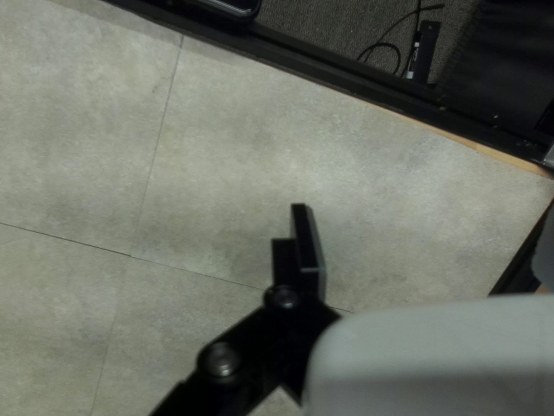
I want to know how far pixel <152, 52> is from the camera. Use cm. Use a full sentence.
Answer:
From where the picture was taken, pixel <152, 52> is about 26.0cm away.
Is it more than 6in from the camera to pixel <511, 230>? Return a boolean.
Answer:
true
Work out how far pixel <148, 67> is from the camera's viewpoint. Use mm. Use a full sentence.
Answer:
The z-distance from the camera to pixel <148, 67> is 264mm.
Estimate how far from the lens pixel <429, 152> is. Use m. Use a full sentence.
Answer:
Measured from the camera, pixel <429, 152> is 0.301m away.
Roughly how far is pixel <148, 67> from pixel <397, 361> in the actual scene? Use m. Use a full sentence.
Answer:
The straight-line distance between pixel <148, 67> and pixel <397, 361> is 0.247m.
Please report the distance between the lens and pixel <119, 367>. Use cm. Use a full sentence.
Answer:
Along the camera's viewing axis, pixel <119, 367> is 36.8cm out.
